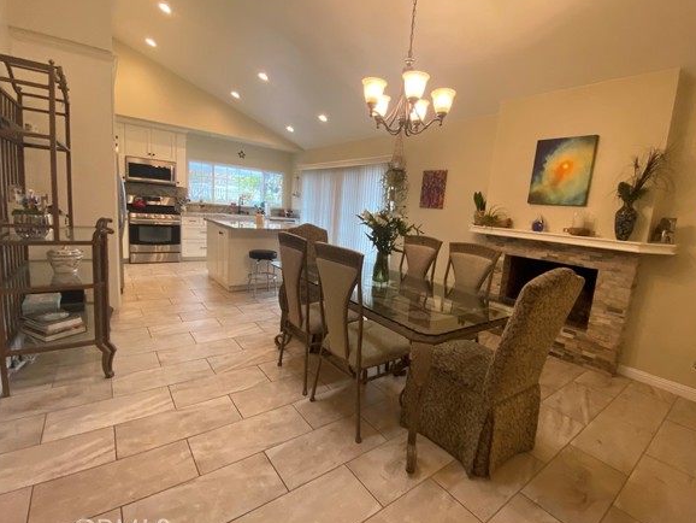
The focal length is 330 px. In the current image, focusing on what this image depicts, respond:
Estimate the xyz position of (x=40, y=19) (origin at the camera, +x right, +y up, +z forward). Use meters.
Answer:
(-2.58, 2.03, 2.89)

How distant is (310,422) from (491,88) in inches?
142

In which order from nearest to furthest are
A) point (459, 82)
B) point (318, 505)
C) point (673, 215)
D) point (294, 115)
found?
point (318, 505) < point (673, 215) < point (459, 82) < point (294, 115)

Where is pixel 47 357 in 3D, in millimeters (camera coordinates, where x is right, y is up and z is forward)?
(-2288, -729, 2657)

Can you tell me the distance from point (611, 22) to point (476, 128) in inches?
67.8

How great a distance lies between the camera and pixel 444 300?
7.54 ft

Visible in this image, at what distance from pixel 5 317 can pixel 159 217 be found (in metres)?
4.22

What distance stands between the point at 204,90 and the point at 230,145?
1216mm

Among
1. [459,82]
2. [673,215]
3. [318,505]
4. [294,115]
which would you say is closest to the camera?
[318,505]

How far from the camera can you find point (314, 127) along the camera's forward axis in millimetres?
6081

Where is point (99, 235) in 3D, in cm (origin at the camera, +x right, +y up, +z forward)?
(-165, 17, 230)

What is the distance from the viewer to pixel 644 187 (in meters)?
2.61

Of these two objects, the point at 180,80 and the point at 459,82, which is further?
the point at 180,80

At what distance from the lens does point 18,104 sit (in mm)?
2606

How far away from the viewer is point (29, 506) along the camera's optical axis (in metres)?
1.43

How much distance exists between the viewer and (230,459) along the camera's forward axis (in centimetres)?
174

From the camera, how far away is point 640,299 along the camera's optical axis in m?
2.85

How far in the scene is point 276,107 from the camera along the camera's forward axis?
5902 millimetres

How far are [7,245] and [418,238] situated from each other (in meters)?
2.93

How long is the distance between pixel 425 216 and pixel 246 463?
3798mm

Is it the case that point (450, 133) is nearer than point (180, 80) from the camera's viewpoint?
Yes

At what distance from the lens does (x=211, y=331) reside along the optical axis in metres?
3.29

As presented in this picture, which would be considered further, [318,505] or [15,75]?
[15,75]
